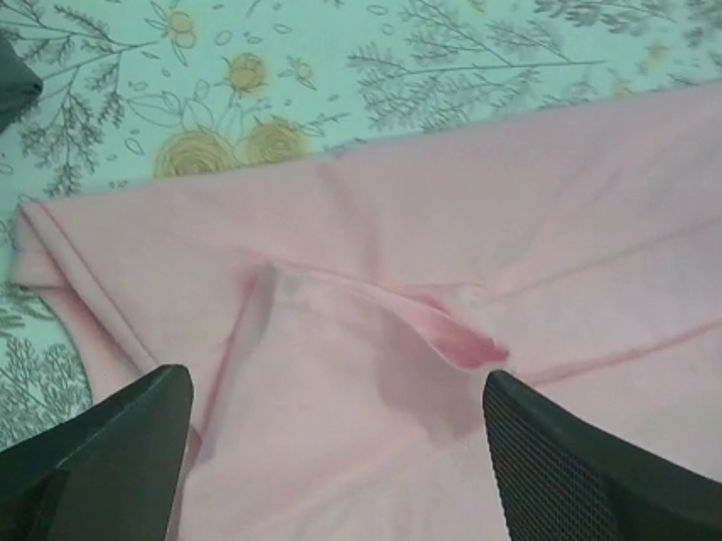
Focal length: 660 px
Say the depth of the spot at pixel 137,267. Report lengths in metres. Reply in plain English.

Estimated at 0.292 metres.

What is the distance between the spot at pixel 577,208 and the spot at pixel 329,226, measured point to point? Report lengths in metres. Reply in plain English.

Roughly 0.156 metres.

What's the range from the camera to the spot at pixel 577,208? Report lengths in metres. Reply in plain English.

That's 0.397 metres.

